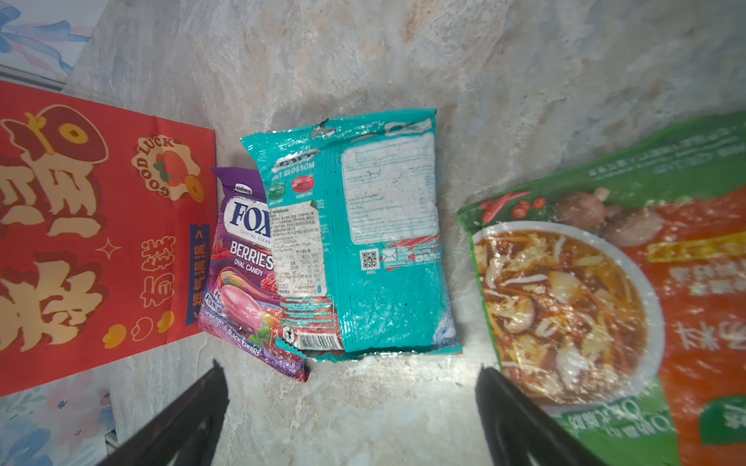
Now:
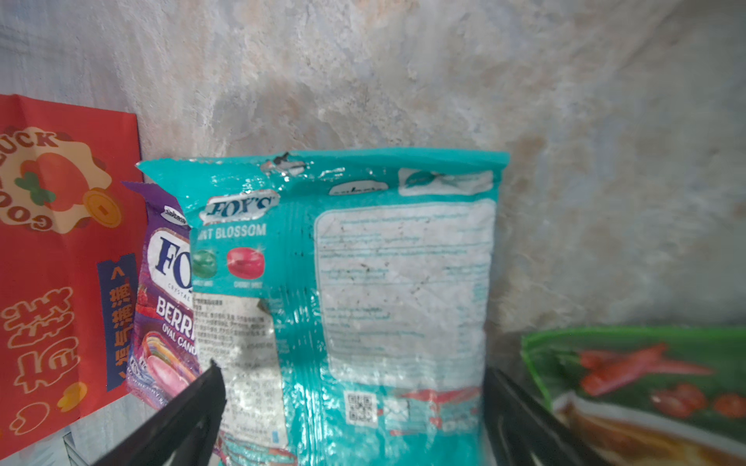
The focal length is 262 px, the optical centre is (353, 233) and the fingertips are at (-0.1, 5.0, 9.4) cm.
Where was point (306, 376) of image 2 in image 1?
[337, 245]
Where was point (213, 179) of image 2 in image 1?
[281, 146]
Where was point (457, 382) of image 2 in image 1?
[421, 231]
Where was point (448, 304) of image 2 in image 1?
[413, 187]
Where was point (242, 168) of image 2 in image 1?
[301, 134]
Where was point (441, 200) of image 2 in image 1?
[406, 135]
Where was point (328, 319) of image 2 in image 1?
[350, 206]
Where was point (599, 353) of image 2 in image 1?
[489, 201]
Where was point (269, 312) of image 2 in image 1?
[316, 207]
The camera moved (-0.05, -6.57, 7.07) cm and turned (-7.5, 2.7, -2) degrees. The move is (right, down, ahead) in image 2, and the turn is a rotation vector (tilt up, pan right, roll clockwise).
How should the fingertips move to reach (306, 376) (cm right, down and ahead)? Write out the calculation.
Same point in image 1: (337, 245)
Lens distortion: small
With the camera's turn undone = (337, 245) rotated by (7.5, -2.7, 2) degrees = (325, 210)
Parallax in y = 210 − 376 = -166 px
Pixels from centre = 210 − 233 = -23 px
Depth = (focal length × move down − pixels from centre × move ahead) / parallax = (262 × (-6.57) − (-23) × 7.07) / (-166) = (-1721.34 − (-162.61)) / (-166) = -1558.73 / (-166) = 9.4 cm
Right of the camera ≈ -1.7 cm
Down from the camera ≈ 4.8 cm
Offset = (right, down, depth) − fingertips = (-1.7, 4.8, 9.4) − (-0.1, 5.0, 9.4) = (-1.6, -0.2, 0.0) cm
Between the fingers? yes
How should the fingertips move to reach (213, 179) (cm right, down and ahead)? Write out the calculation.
Same point in image 1: (281, 146)
Lens distortion: small, but non-square pixels can throw off triangulation
Depth ≈ 10.3 cm
Right of the camera = (x − centre x) × depth / focal length = (213 − 353) × 10.3 / 262 = -5.5 cm
Down from the camera = (y − centre y) × depth / focal length = (179 − 233) × 10.3 / 262 = -2.1 cm
Offset = (right, down, depth) − fingertips = (-5.5, -2.1, 10.3) − (-0.1, 5.0, 9.4) = (-5.4, -7.1, 0.9) cm
Between the fingers? no
